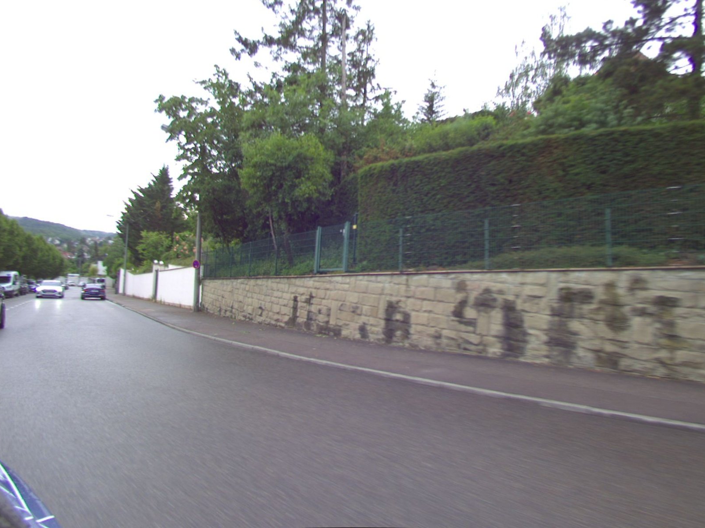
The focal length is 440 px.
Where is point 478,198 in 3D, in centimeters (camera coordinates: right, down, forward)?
(277, -140, 961)

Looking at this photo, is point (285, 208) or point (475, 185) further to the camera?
point (285, 208)

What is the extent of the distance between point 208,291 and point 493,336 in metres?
15.7

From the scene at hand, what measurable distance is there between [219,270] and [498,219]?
50.3ft

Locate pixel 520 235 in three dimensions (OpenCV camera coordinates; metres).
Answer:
(3.45, -0.57, 8.98)

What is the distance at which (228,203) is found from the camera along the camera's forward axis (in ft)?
65.3

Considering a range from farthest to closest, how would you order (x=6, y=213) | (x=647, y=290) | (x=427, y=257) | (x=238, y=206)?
(x=6, y=213) > (x=238, y=206) > (x=427, y=257) > (x=647, y=290)

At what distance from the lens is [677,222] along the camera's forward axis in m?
7.41

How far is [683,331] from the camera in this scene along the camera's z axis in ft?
22.3

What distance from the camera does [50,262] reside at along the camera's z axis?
2892 inches

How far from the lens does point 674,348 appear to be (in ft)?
22.6

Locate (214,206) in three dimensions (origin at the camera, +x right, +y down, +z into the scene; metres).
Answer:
(-6.11, -2.49, 19.57)

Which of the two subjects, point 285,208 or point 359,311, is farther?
point 285,208

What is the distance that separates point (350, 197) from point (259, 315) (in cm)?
507

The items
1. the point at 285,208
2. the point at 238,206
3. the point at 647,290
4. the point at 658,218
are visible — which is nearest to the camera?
the point at 647,290

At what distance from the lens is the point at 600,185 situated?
26.9 ft

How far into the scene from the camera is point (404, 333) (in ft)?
33.0

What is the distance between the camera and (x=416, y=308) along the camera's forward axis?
9922 mm

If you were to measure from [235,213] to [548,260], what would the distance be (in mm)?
15176

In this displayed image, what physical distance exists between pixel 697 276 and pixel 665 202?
4.77ft

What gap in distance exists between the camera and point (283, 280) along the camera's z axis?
14.0 m

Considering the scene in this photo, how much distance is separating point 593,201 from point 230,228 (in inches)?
644

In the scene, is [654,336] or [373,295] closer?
[654,336]
